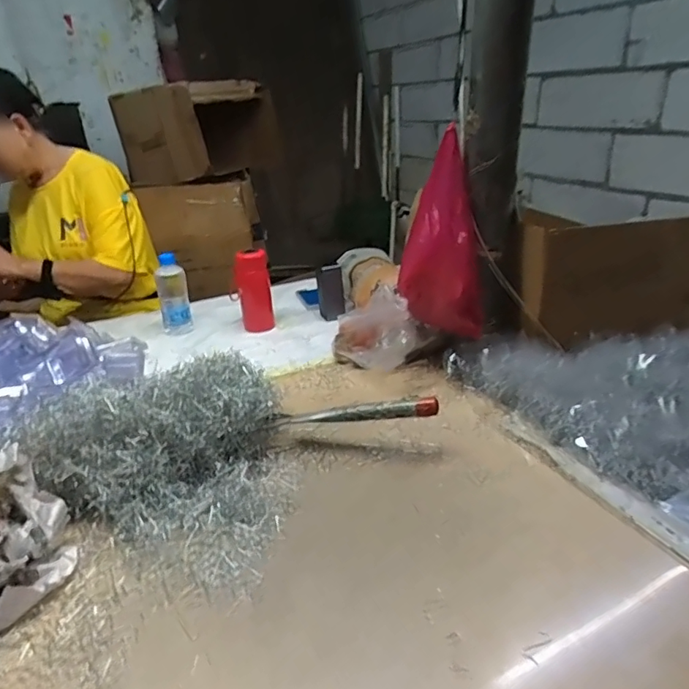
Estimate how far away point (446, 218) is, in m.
0.833
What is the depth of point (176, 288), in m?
1.117
